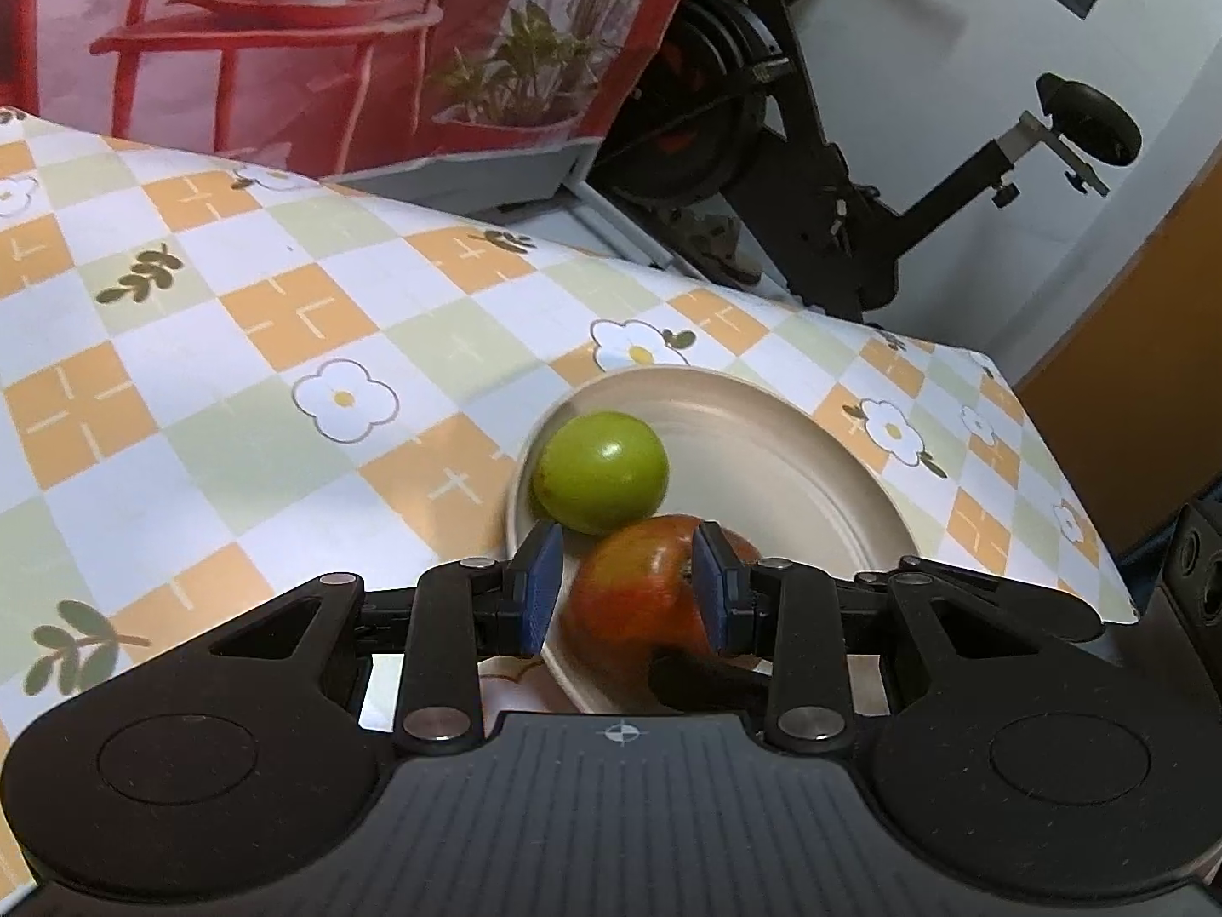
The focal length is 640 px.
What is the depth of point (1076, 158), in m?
0.815
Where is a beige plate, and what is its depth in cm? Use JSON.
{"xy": [752, 465], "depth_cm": 29.7}
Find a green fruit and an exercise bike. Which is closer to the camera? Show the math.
Green fruit: pixel (601, 477), depth ~ 21.3 cm
Exercise bike: pixel (690, 138), depth ~ 121.7 cm
Depths: 21.3 < 121.7
Closer: green fruit
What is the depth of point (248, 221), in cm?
27.8
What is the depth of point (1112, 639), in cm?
15.5
